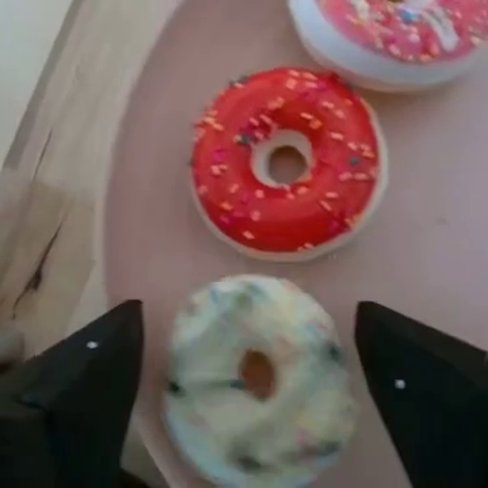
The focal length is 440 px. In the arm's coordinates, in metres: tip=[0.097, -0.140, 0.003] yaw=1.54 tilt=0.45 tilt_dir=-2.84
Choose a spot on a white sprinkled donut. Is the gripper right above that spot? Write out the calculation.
White sprinkled donut: pixel (256, 380)
Going straight down, the gripper lands at: (253, 325)
Gap right in the image ≈ 0.001 m
Gap up in the image ≈ -0.012 m
Image right, in the arm's axes = (cos(yaw), sin(yaw)) = (cos(1.54), sin(1.54)) = (0.031, 1.000)
Image up, in the arm's axes = (-sin(yaw), cos(yaw)) = (-1.000, 0.031)
Move = gap right × image right + gap up × image up = 0.001 × (0.031, 1.000) + (-0.012) × (-1.000, 0.031) = (0.012, 0.001) m
Goal = tip + move = (0.097, -0.140) + (0.012, 0.001) = (0.109, -0.139) m
Length of the move = √(0.012² + 0.001²) = 0.012 m
Lined up (within 0.02 m)? 0.012 < 0.02, so yes
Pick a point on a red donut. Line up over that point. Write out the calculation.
Red donut: pixel (289, 160)
Going straight down, the gripper lands at: (253, 325)
Gap right in the image ≈ 0.010 m
Gap up in the image ≈ 0.040 m
Image right, in the arm's axes = (cos(yaw), sin(yaw)) = (cos(1.54), sin(1.54)) = (0.031, 1.000)
Image up, in the arm's axes = (-sin(yaw), cos(yaw)) = (-1.000, 0.031)
Move = gap right × image right + gap up × image up = 0.010 × (0.031, 1.000) + 0.040 × (-1.000, 0.031) = (-0.040, 0.011) m
Goal = tip + move = (0.097, -0.140) + (-0.040, 0.011) = (0.057, -0.129) m
Length of the move = √((-0.040)² + 0.011²) = 0.041 m
Lined up already (within 0.02 m)? 0.041 ≥ 0.02, so no
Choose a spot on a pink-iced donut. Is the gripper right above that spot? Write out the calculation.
Pink-iced donut: pixel (401, 33)
Going straight down, the gripper lands at: (253, 325)
Gap right in the image ≈ 0.035 m
Gap up in the image ≈ 0.067 m
Image right, in the arm's axes = (cos(yaw), sin(yaw)) = (cos(1.54), sin(1.54)) = (0.031, 1.000)
Image up, in the arm's axes = (-sin(yaw), cos(yaw)) = (-1.000, 0.031)
Move = gap right × image right + gap up × image up = 0.035 × (0.031, 1.000) + 0.067 × (-1.000, 0.031) = (-0.066, 0.037) m
Goal = tip + move = (0.097, -0.140) + (-0.066, 0.037) = (0.031, -0.103) m
Length of the move = √((-0.066)² + 0.037²) = 0.076 m
Lined up (within 0.02 m)? 0.076 ≥ 0.02, so no
